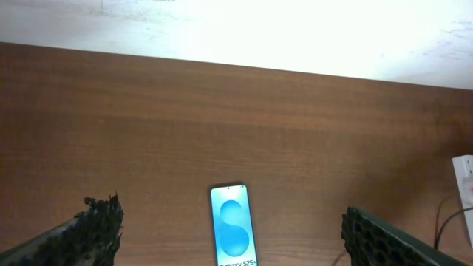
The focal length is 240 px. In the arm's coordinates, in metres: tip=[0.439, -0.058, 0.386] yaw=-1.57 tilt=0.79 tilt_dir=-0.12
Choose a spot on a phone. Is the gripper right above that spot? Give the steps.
Phone: at (235, 247)
Going straight down, the gripper lands at: (209, 215)
Offset right in the picture ≈ 0.050 m
Offset up in the picture ≈ -0.058 m
Picture right, in the arm's axes = (cos(yaw), sin(yaw)) = (cos(-1.57), sin(-1.57)) = (0.001, -1.000)
Picture up, in the arm's axes = (-sin(yaw), cos(yaw)) = (1.000, 0.001)
Move = offset right × picture right + offset up × picture up = 0.050 × (0.001, -1.000) + (-0.058) × (1.000, 0.001) = (-0.058, -0.050) m
New position = tip + move = (0.439, -0.058) + (-0.058, -0.050) = (0.381, -0.108) m
Distance to move = √((-0.058)² + (-0.050)²) = 0.077 m
Lined up (within 0.02 m)? 0.077 ≥ 0.02, so no
